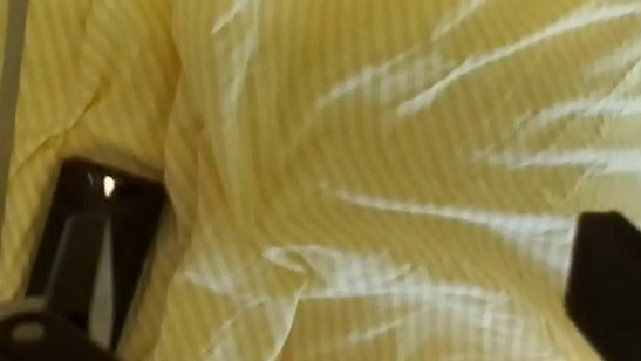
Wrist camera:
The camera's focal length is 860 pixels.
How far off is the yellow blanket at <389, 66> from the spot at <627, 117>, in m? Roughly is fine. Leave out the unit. 0.15
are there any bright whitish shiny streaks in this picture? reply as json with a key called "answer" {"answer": "yes"}
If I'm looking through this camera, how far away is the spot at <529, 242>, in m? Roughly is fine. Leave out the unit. 0.45
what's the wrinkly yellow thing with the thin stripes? it looks like a piece of striped fabric, maybe a blanket or a sheet.
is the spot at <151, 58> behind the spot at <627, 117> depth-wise nope
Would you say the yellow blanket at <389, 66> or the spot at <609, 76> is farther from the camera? spot at <609, 76>
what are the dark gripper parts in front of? they're in front of the crumpled yellow cloth.
